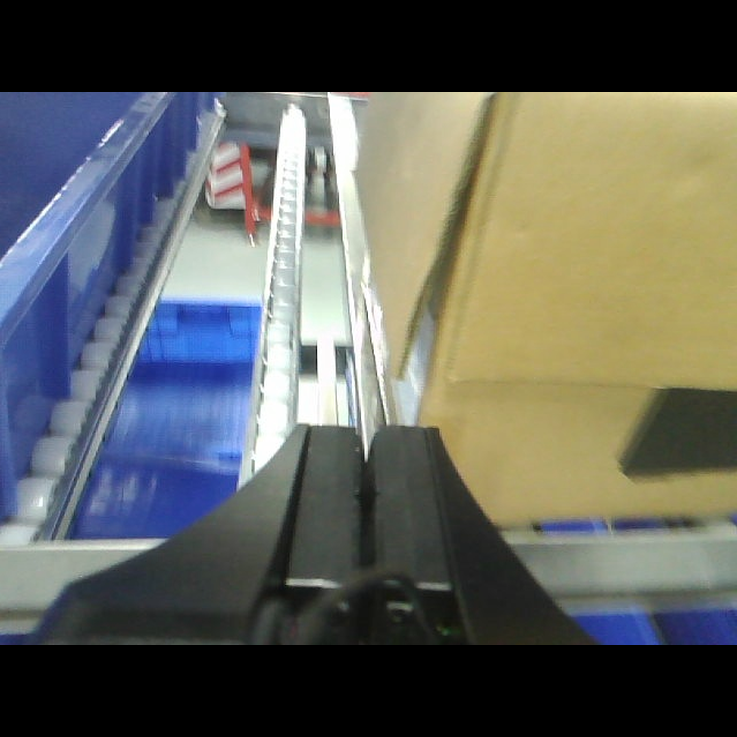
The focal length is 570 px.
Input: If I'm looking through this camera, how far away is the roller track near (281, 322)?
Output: 0.527 metres.
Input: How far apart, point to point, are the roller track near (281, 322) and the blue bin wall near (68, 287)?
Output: 0.200 metres.
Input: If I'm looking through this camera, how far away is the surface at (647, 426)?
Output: 0.298 metres.
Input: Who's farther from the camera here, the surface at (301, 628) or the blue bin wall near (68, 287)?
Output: The blue bin wall near (68, 287).
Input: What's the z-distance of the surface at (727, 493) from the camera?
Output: 0.349 metres.
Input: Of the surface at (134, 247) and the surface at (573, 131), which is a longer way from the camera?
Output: The surface at (134, 247).
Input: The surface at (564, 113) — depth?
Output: 0.187 metres.
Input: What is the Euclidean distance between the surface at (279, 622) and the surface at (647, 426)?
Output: 0.278 metres.
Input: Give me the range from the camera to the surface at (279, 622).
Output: 0.065 metres.
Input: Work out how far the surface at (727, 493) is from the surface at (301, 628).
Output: 0.358 metres.
